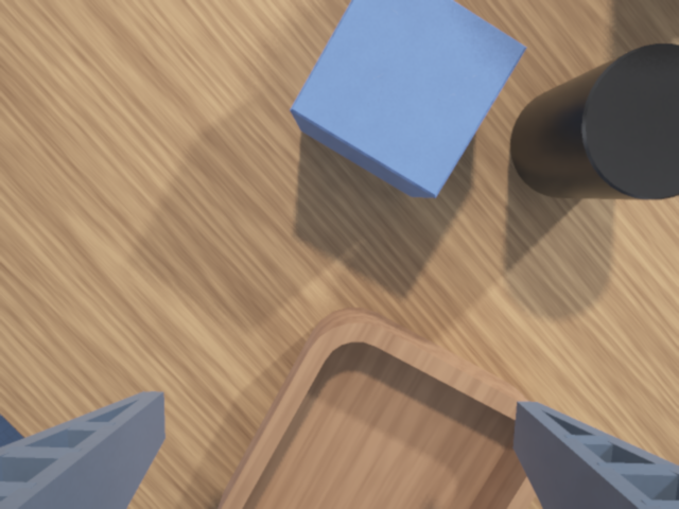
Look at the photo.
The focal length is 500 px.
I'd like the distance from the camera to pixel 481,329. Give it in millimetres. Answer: About 203 mm
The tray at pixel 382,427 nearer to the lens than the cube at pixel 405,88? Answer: No
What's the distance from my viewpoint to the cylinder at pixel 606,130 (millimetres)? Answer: About 137 mm
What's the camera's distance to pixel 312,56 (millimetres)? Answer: About 189 mm
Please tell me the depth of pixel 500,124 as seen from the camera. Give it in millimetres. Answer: About 193 mm
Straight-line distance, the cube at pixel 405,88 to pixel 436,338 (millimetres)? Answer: About 103 mm
